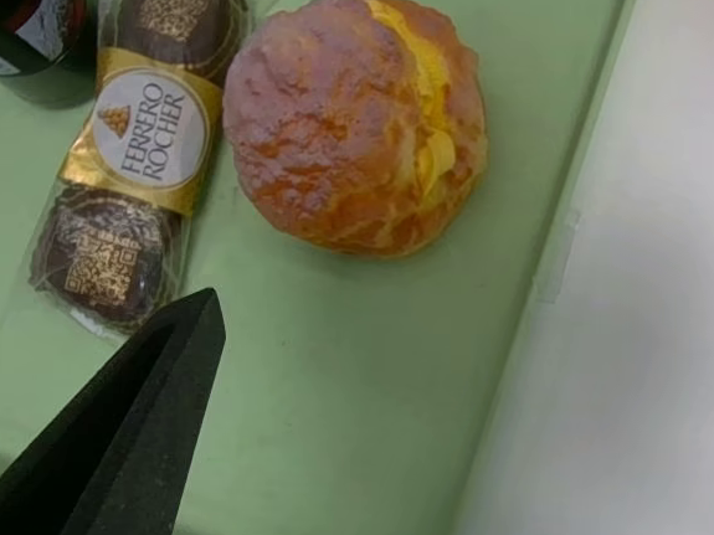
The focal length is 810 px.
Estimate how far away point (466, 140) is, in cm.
23.0
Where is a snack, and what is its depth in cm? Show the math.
Pixel: (354, 103)
Opposite edges: (225, 125), (484, 125)
Size in the image = 484 - 225 = 259 px
Physical size ≈ 7.2 cm
Depth = focal length × physical size / size in the image = 810 × 7.2 / 259 = 22.5 cm
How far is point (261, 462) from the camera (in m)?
0.26
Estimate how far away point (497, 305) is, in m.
0.25
